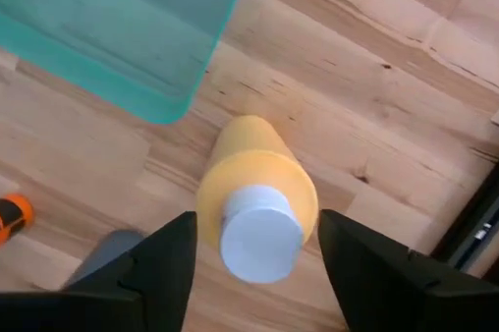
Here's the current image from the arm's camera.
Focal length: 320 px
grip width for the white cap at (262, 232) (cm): 2.4
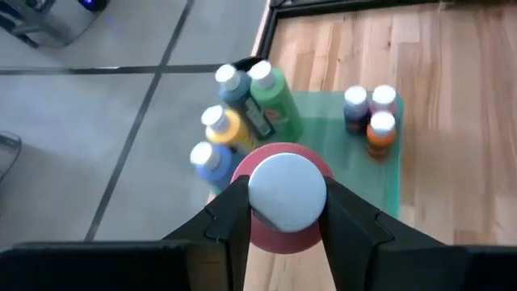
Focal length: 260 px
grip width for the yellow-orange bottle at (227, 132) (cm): 4.5
